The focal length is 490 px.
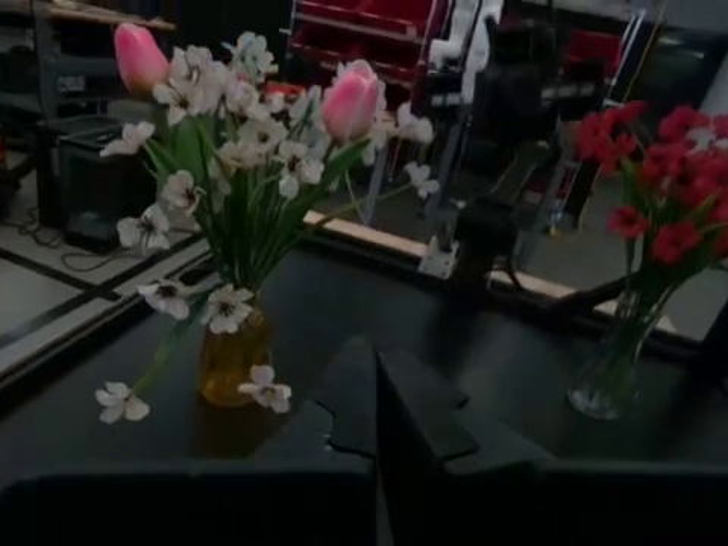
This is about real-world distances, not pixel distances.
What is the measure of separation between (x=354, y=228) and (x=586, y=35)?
4.667 meters

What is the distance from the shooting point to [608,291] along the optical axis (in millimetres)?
765

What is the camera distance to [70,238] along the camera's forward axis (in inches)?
97.61

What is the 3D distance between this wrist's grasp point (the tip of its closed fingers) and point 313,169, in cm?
18.9

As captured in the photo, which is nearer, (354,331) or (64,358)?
(64,358)

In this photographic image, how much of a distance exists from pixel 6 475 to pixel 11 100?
3841 millimetres

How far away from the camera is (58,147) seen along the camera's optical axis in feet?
7.483

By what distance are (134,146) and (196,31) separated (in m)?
4.194

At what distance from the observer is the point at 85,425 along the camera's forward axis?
414mm

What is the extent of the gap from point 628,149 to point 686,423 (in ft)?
1.253

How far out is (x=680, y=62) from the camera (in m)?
5.031

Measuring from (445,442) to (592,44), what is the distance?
17.919 feet

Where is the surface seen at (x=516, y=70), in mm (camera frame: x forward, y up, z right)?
(570, 230, 172)

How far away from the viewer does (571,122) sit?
559 mm

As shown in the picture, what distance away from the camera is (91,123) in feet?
8.570

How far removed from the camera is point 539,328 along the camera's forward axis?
2.557 ft

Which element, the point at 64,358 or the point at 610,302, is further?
the point at 610,302

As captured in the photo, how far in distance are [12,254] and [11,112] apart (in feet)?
4.610

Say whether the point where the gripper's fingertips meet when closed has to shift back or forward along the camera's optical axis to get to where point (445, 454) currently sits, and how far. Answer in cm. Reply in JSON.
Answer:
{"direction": "back", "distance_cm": 4.9}

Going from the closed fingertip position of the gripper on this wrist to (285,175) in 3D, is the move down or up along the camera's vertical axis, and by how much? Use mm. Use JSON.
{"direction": "up", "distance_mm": 76}

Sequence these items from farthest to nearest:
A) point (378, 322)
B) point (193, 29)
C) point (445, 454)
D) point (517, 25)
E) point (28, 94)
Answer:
point (193, 29), point (28, 94), point (378, 322), point (517, 25), point (445, 454)

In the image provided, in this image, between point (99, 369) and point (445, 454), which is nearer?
point (445, 454)

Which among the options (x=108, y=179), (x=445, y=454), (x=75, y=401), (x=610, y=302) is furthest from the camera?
(x=108, y=179)

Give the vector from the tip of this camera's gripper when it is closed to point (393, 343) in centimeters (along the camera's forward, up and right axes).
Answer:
(53.5, -7.2, 3.5)

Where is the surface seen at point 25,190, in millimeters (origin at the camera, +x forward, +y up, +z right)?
(2812, 500, -2048)

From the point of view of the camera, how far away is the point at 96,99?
12.164 ft

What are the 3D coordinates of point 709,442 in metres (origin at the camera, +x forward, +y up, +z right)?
(0.603, -0.201, 0.407)
